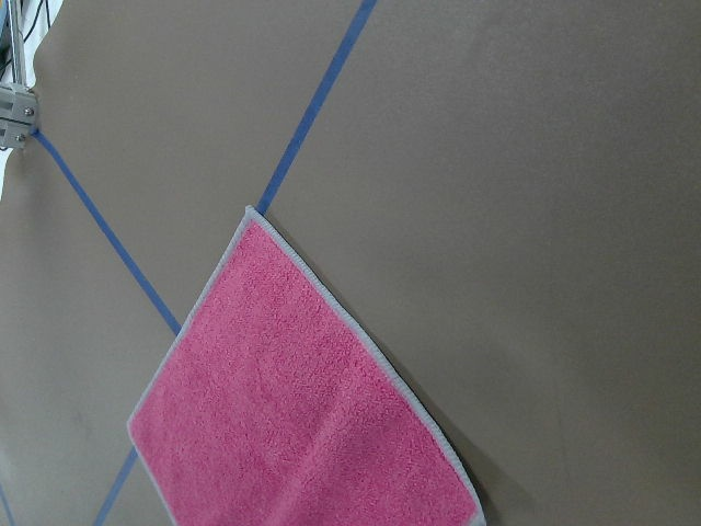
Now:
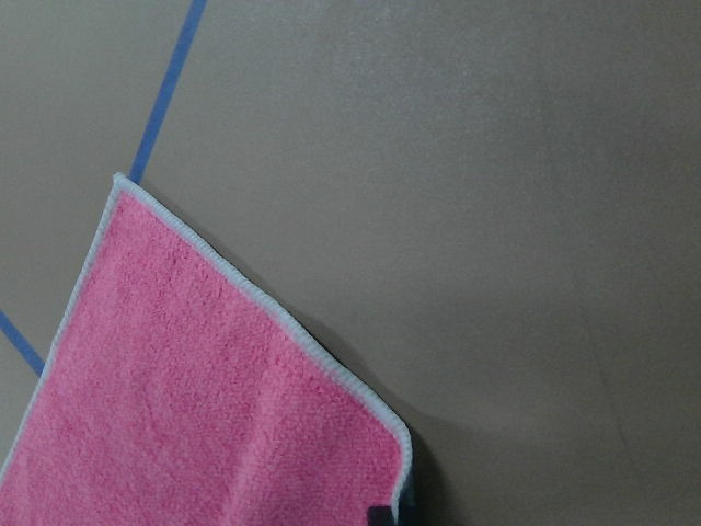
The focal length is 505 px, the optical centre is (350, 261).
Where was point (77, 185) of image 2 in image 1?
[215, 203]
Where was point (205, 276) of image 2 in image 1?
[309, 295]
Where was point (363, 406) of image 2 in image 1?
[409, 405]
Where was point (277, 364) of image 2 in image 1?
[356, 366]
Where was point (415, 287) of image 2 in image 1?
[453, 336]
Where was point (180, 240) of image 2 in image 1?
[293, 265]
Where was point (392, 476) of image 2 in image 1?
[423, 452]
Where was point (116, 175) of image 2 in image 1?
[248, 207]
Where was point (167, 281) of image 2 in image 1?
[280, 291]
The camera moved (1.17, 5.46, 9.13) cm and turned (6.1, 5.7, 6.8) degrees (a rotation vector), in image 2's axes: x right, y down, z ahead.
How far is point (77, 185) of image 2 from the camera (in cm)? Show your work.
Same point in image 1: (215, 203)
Lens distortion: small
Corrected for the turn = (215, 203) rotated by (-6.1, -5.7, -6.8) degrees = (157, 276)
Parallax in y = 276 - 185 = 91 px
Pixels from centre = 276 - 261 = 15 px
Depth = (focal length * move down - pixels from centre * move ahead) / parallax = (505 * 5.46 - 15 * 9.13) / 91 = (2757.3 - 136.95) / 91 = 2620.35 / 91 = 28.8 cm
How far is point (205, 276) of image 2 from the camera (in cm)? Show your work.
Same point in image 1: (309, 295)
Lens distortion: small
Corrected for the turn = (309, 295) rotated by (-6.1, -5.7, -6.8) degrees = (265, 358)
Parallax in y = 358 - 276 = 82 px
Pixels from centre = 358 - 261 = 97 px
Depth = (focal length * move down - pixels from centre * move ahead) / parallax = (505 * 5.46 - 97 * 9.13) / 82 = (2757.3 - 885.61) / 82 = 1871.69 / 82 = 22.8 cm
